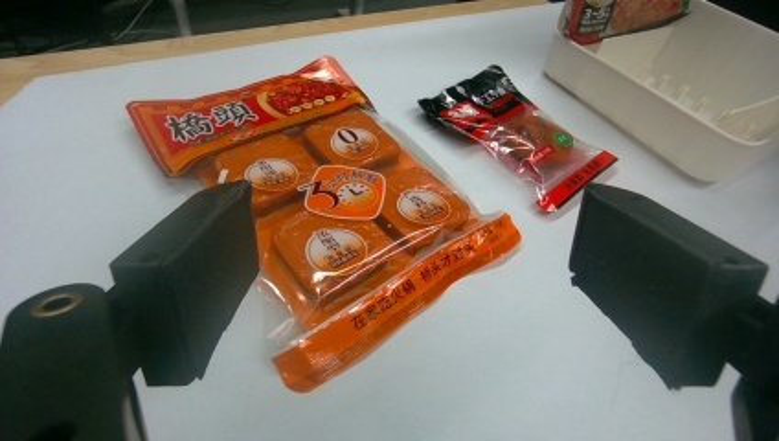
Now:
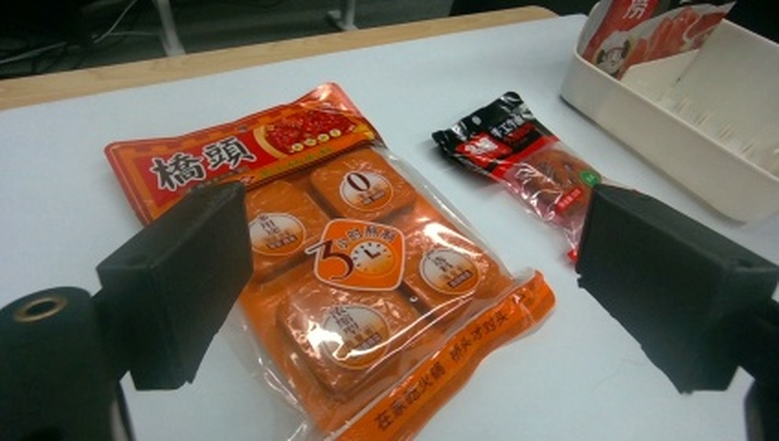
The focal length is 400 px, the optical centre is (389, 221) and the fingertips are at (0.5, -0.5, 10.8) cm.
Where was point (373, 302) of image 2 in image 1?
[354, 227]
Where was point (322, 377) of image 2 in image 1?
[306, 284]
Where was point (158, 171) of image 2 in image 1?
[172, 126]
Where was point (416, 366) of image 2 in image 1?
[388, 281]
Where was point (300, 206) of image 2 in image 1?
[295, 154]
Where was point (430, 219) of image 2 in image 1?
[410, 168]
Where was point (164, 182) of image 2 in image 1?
[177, 136]
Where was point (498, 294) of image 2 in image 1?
[467, 228]
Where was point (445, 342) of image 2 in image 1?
[415, 264]
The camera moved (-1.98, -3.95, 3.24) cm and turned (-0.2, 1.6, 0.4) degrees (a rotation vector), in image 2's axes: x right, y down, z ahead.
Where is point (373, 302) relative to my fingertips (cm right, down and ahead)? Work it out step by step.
In image 1: (354, 227)
Lens distortion: small
Without the rotation = (354, 227) rotated by (0.2, -1.6, -0.4) degrees = (343, 226)
Shift in y = 226 − 302 = -76 px
Pixels from centre = 226 − 221 = 5 px
Depth = (focal length × move down − pixels from centre × move ahead) / shift = (400 × (-3.95) − 5 × 3.24) / (-76) = (-1580 − 16.2) / (-76) = -1596.2 / (-76) = 21.0 cm
Right of the camera = (x − centre x) × depth / focal length = (373 − 389) × 21.0 / 400 = -0.8 cm
Down from the camera = (y − centre y) × depth / focal length = (302 − 221) × 21.0 / 400 = 4.3 cm
Offset = (right, down, depth) − fingertips = (-0.8, 4.3, 21.0) − (0.5, -0.5, 10.8) = (-1.3, 4.8, 10.2) cm
Would closing now pinch that exact spot? no
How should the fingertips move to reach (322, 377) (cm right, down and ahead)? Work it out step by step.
In image 1: (306, 284)
Lens distortion: small
Without the rotation = (306, 284) rotated by (0.2, -1.6, -0.4) degrees = (295, 284)
Shift in y = 284 − 377 = -93 px
Pixels from centre = 284 − 221 = 63 px
Depth = (focal length × move down − pixels from centre × move ahead) / shift = (400 × (-3.95) − 63 × 3.24) / (-93) = (-1580 − 204.12) / (-93) = -1784.12 / (-93) = 19.2 cm
Right of the camera = (x − centre x) × depth / focal length = (322 − 389) × 19.2 / 400 = -3.2 cm
Down from the camera = (y − centre y) × depth / focal length = (377 − 221) × 19.2 / 400 = 7.5 cm
Offset = (right, down, depth) − fingertips = (-3.2, 7.5, 19.2) − (0.5, -0.5, 10.8) = (-3.7, 8.0, 8.4) cm
Would closing now pinch that exact spot? no
